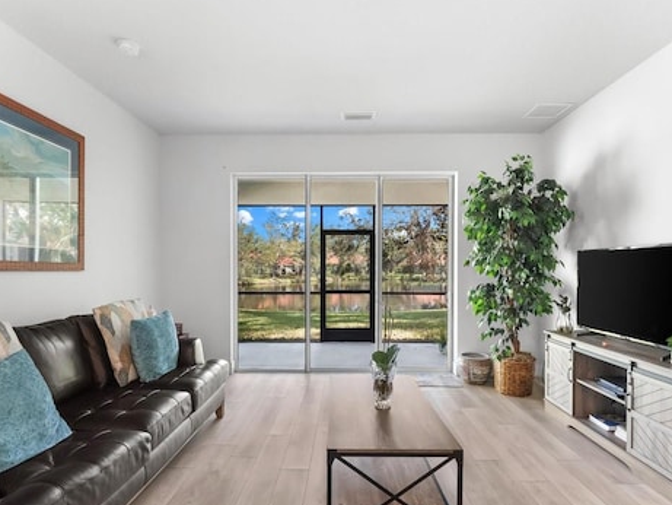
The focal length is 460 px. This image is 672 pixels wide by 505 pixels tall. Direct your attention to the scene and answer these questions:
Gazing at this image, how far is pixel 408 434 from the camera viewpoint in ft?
7.13

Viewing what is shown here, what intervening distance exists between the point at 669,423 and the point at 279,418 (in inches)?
106

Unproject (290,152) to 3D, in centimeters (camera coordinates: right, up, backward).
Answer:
(-51, 113, -527)

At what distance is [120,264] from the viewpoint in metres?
4.44

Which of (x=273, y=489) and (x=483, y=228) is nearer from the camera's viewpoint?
(x=273, y=489)

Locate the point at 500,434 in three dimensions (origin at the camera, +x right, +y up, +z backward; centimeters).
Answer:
(125, -138, -342)

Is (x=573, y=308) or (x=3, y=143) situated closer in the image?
(x=3, y=143)

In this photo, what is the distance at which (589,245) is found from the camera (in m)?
4.16

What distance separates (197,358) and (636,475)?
313 centimetres

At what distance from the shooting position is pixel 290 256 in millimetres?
5414

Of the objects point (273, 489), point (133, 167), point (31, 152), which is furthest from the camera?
point (133, 167)

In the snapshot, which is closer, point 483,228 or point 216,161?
point 483,228

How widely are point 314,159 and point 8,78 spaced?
9.51 ft

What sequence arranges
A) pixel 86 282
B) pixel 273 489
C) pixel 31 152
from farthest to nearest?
pixel 86 282
pixel 31 152
pixel 273 489

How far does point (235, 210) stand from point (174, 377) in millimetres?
2555

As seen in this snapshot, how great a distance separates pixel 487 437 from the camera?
3.36 m

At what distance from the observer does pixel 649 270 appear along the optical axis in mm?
2874

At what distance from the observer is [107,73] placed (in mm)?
3727

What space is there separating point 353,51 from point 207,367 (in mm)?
2546

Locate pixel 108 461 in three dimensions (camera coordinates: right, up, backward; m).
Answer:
(-0.98, -0.91, -1.99)

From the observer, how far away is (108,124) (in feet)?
14.0

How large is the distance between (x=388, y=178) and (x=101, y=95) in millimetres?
2982

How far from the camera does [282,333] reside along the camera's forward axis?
18.0ft
